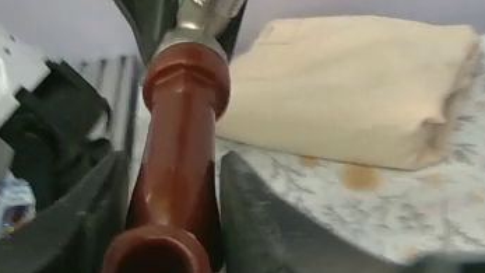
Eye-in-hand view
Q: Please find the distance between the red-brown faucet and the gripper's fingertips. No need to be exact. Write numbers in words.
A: Two inches
